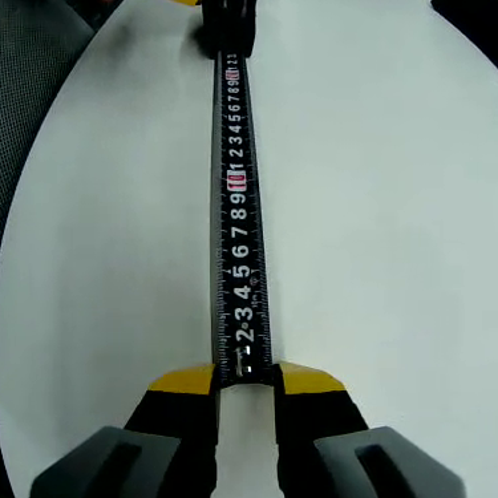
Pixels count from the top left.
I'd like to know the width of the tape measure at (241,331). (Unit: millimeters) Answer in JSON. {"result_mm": 23}
